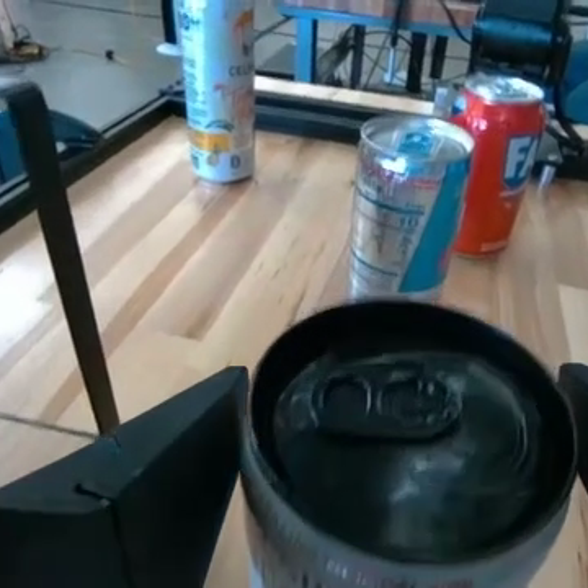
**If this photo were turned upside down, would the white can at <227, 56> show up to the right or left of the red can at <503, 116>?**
right

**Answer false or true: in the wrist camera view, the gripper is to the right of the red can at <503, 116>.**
false

